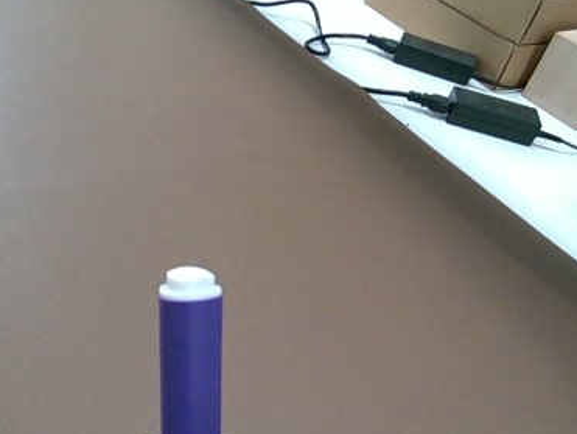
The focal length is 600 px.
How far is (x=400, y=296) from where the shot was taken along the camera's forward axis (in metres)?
0.477

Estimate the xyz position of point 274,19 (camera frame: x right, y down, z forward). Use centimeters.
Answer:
(-2.2, -27.4, 85.6)

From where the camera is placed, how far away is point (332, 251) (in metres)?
0.498

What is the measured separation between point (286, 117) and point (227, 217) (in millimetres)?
188

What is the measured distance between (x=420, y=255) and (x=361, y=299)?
0.284ft

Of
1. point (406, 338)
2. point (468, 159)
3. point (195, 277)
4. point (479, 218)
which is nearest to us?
point (195, 277)

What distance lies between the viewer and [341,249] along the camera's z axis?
0.503 metres

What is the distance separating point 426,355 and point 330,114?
0.323 m

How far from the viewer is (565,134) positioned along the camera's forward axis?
79.6 cm

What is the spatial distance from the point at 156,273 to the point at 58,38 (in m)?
0.375

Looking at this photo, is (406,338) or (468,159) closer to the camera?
(406,338)

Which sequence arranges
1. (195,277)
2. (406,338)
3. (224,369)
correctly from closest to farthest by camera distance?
1. (195,277)
2. (224,369)
3. (406,338)

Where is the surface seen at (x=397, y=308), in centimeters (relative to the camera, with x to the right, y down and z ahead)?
(8.2, 7.0, 46.7)

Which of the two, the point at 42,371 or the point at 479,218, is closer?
the point at 42,371

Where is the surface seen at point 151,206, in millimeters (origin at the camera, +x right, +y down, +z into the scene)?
(-112, -9, 486)

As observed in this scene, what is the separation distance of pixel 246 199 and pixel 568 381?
284 millimetres

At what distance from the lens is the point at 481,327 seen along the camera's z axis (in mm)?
473

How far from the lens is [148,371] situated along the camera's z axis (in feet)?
1.201

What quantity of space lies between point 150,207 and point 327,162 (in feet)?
0.637

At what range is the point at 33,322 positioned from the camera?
0.371 m

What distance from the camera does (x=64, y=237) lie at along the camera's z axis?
0.435m

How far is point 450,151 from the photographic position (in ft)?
2.268

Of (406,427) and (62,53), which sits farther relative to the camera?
(62,53)
